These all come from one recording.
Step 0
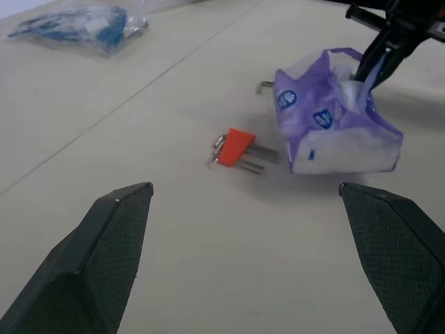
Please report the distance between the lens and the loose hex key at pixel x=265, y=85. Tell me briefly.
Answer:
Approximately 0.375 meters.
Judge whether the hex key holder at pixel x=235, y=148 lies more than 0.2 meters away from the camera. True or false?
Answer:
True
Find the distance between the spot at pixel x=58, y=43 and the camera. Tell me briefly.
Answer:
Depth: 0.445 meters.
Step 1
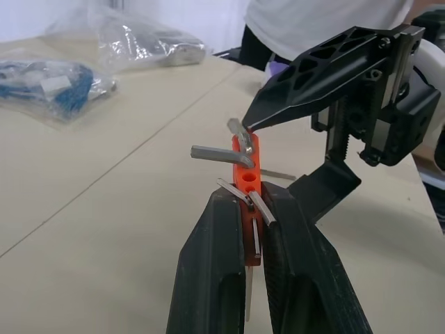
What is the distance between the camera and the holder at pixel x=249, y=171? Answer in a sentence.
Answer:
Its depth is about 0.096 meters.
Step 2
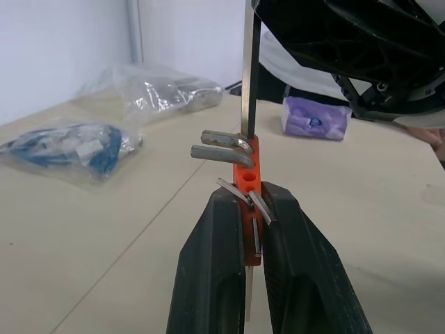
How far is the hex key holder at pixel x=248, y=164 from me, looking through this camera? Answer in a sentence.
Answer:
I'd estimate 0.089 meters.
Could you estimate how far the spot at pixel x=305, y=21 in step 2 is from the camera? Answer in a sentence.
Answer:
It's 0.067 meters away.
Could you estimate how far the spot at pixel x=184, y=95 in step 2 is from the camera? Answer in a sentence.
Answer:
I'd say 0.611 meters.
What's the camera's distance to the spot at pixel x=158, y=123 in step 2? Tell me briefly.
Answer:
Looks like 0.562 meters.
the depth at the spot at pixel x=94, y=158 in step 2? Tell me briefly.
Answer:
Maybe 0.390 meters.
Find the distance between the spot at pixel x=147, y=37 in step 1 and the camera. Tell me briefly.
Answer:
0.558 meters or so.
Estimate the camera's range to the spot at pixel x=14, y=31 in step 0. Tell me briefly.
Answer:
Close to 0.473 meters.
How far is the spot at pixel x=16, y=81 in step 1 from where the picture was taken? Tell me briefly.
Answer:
Maybe 0.366 meters.
